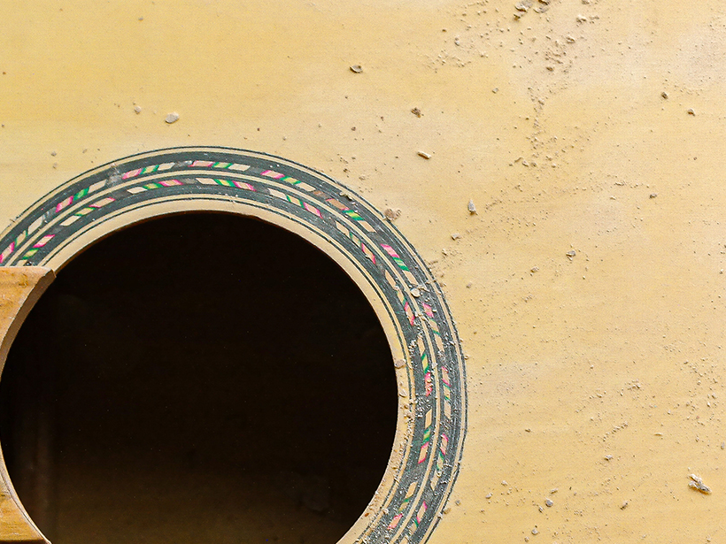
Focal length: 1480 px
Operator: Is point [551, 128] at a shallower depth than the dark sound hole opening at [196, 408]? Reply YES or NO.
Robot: YES
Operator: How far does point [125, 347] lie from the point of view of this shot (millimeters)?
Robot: 358 millimeters from the camera.
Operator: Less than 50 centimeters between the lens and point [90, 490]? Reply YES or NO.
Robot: YES
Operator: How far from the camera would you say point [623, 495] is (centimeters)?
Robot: Roughly 26.3 centimeters.
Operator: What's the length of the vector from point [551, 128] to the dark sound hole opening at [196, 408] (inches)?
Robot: I get 5.2 inches.
